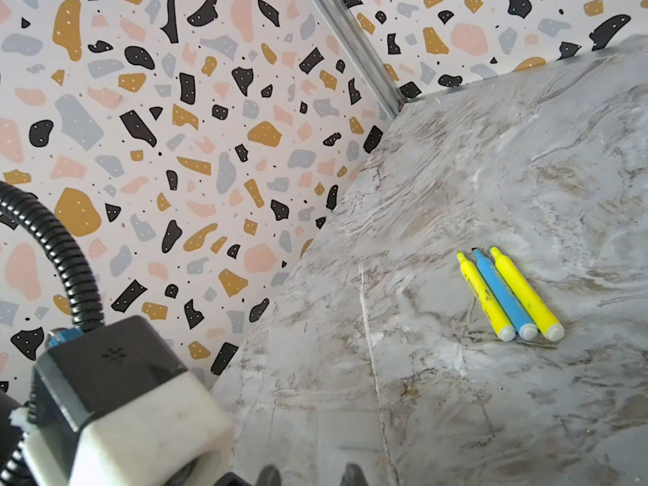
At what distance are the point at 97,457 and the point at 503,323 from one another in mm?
349

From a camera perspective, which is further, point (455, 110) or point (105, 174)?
point (455, 110)

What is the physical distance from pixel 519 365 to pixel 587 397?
2.16 inches

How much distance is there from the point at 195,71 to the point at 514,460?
0.64 m

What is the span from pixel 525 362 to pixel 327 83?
1.974ft

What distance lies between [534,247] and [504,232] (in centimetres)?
4.1

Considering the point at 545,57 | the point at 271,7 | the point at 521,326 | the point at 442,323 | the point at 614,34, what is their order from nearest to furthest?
the point at 521,326
the point at 442,323
the point at 614,34
the point at 545,57
the point at 271,7

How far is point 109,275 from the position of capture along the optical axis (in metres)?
0.61

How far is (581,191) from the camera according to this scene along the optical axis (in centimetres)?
41.7

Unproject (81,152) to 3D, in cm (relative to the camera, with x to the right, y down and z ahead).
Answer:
(-35.2, -12.2, 58.0)

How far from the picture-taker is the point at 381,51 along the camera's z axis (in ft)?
2.59

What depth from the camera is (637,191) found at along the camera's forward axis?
379 millimetres

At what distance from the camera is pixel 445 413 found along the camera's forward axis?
1.183 feet

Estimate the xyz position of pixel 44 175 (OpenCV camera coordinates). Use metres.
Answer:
(-0.391, -0.087, 0.559)

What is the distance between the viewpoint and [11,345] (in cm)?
54.8

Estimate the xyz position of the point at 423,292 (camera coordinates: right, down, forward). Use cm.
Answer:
(11.3, 5.4, 46.7)

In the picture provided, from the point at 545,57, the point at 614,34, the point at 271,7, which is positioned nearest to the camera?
the point at 614,34

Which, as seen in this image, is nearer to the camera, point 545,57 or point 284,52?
point 545,57

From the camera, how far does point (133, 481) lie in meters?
0.09

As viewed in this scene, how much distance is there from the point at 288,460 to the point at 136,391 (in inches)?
15.36

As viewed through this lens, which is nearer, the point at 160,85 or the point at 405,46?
the point at 160,85

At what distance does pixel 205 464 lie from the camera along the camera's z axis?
10.3cm

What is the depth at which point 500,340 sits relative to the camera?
37.2cm
